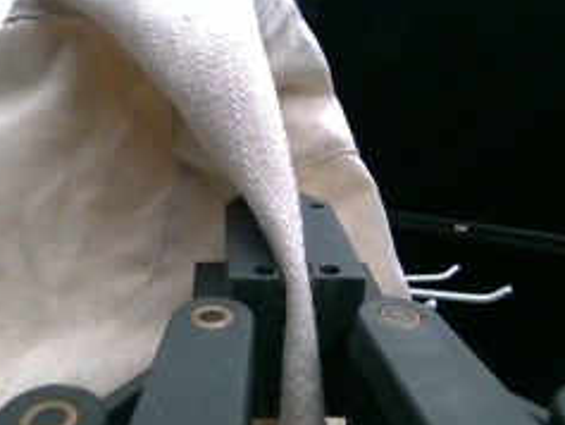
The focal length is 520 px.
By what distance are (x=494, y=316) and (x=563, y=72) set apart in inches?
22.44

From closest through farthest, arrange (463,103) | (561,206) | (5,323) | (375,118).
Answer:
(5,323), (561,206), (463,103), (375,118)

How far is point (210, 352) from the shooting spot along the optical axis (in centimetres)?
6.6

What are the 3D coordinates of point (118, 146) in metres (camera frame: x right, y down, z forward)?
(-0.045, -0.018, 0.136)

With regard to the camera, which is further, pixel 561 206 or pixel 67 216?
pixel 561 206

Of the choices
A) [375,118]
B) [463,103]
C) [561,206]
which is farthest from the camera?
[375,118]

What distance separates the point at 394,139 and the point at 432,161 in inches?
5.45

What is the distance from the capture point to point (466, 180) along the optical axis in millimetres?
1356

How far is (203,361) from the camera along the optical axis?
64 millimetres

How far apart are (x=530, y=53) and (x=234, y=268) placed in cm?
134.0

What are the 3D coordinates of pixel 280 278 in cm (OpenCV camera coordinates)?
(-0.1, 1.1, 8.5)

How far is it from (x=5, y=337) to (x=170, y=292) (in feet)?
0.131

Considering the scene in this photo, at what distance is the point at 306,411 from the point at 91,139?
89mm

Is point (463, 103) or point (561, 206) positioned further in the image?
point (463, 103)

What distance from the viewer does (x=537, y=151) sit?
48.56 inches

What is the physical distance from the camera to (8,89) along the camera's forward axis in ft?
0.435

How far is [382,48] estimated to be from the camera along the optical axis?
155.7 cm

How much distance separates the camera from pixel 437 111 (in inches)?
55.73

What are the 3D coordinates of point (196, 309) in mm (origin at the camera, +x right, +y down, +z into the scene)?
(-13, 14, 75)

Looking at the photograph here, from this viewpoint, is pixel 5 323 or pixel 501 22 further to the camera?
pixel 501 22

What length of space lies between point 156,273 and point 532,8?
134.5 cm

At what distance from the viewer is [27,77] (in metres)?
0.132

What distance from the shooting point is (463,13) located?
136.5cm
